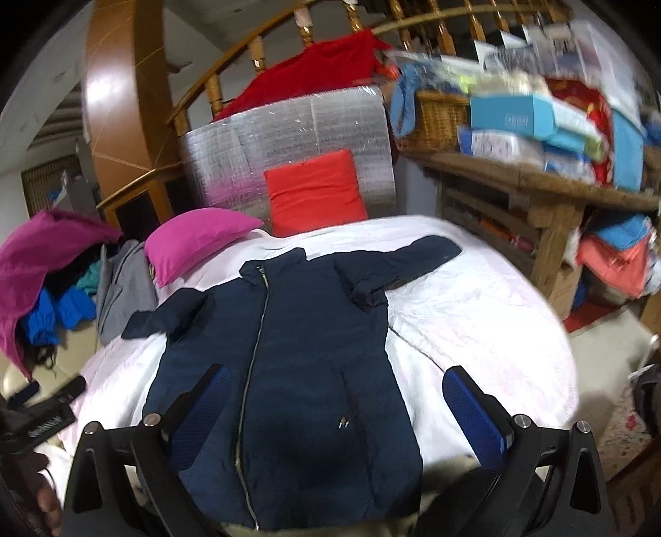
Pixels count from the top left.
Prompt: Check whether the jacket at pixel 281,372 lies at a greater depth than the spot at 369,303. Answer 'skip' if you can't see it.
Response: no

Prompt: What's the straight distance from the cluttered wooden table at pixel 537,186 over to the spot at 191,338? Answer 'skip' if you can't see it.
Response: It's about 840 mm.

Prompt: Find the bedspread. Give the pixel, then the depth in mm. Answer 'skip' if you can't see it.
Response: 475,314, 423 mm

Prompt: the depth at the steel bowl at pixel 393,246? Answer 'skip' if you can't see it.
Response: skip

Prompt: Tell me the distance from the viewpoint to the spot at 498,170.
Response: About 447 mm.

